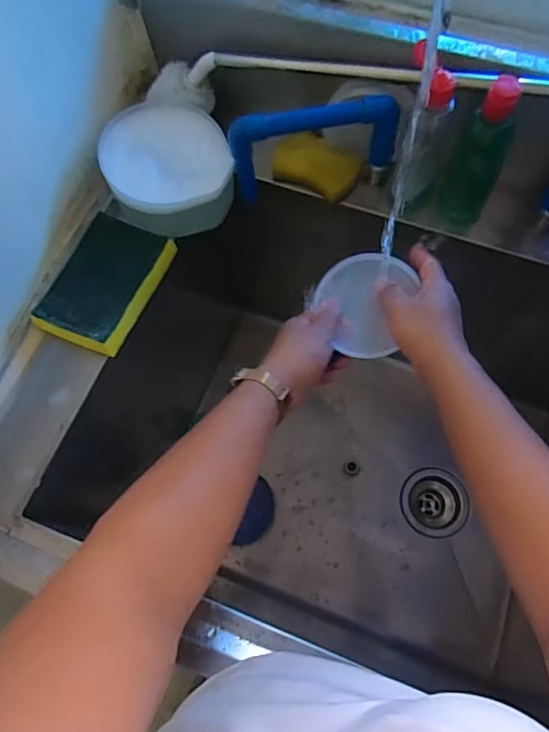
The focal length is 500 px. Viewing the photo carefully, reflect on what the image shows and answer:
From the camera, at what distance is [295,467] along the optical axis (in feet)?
2.884

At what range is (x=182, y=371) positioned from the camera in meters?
0.877

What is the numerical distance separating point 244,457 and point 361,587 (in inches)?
21.03

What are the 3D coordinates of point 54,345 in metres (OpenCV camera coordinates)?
(-0.242, -0.022, 0.552)

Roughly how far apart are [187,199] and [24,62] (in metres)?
0.196

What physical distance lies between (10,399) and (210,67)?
0.433 meters

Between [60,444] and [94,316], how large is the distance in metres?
0.137

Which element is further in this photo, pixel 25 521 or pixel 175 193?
pixel 175 193

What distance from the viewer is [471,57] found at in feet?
1.580

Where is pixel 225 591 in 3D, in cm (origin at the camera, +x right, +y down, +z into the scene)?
(-7.8, 36.0, 79.2)

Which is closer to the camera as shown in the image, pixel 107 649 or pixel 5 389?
pixel 107 649

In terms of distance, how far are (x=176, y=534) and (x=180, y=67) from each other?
0.545 metres

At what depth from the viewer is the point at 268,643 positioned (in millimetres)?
434

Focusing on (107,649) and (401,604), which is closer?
(107,649)

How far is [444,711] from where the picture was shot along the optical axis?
225 mm

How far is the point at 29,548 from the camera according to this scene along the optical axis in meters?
0.488

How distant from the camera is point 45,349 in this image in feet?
1.815

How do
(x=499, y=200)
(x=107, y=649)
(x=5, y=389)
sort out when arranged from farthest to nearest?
(x=499, y=200) > (x=5, y=389) > (x=107, y=649)

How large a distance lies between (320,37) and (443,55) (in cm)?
13.3

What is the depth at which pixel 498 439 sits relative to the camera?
0.379 meters

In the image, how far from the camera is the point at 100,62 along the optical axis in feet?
1.920

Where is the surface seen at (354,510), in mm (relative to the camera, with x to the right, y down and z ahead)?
(138, 249, 852)

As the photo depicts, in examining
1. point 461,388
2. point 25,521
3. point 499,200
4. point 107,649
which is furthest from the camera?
point 499,200
